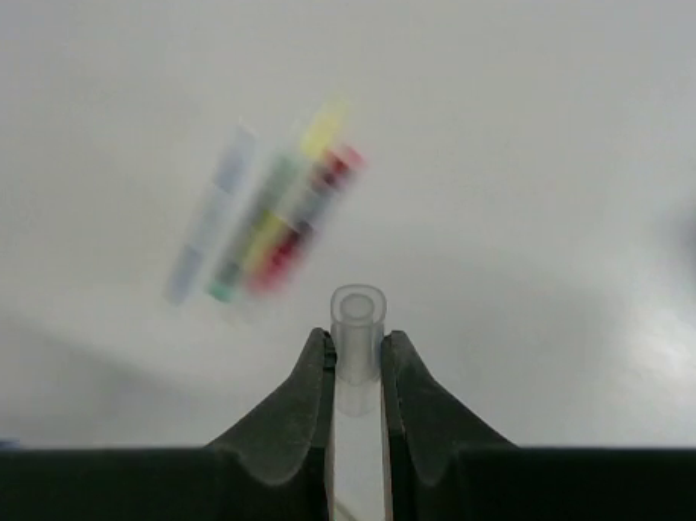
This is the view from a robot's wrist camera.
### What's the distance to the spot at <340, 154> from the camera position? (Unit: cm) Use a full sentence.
The spot at <340, 154> sits 41.0 cm from the camera.

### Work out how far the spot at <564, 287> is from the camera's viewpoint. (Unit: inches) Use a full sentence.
The camera sees the spot at <564, 287> at a depth of 13.7 in.

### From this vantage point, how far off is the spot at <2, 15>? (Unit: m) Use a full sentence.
The camera sees the spot at <2, 15> at a depth of 0.556 m.

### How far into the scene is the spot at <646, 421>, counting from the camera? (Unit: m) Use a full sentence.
The camera is separated from the spot at <646, 421> by 0.325 m.

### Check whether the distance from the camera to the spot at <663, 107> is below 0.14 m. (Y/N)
N

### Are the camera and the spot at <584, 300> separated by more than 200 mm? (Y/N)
Y

